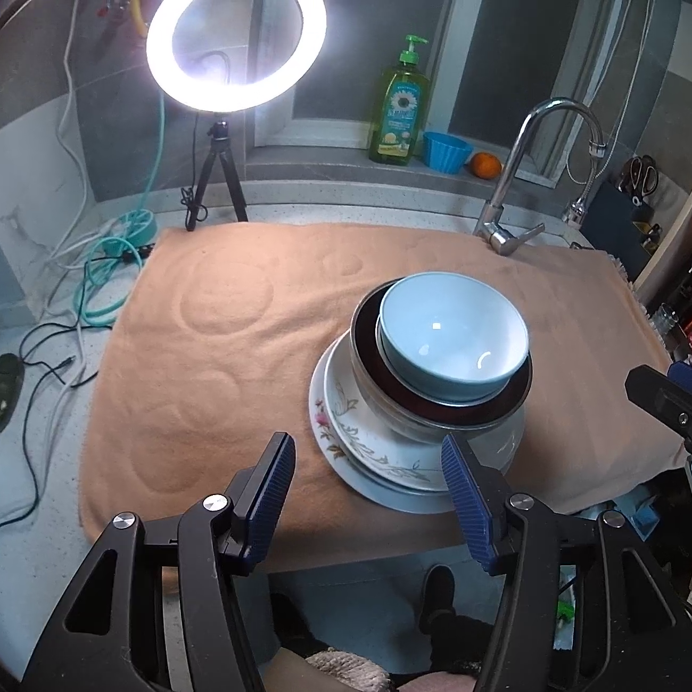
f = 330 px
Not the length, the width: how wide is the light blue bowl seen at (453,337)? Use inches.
4.1 inches
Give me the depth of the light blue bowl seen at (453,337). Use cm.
23.2 centimeters
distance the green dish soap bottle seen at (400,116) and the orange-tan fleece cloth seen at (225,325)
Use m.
0.487 meters
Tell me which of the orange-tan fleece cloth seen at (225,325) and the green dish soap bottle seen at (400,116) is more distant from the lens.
the green dish soap bottle
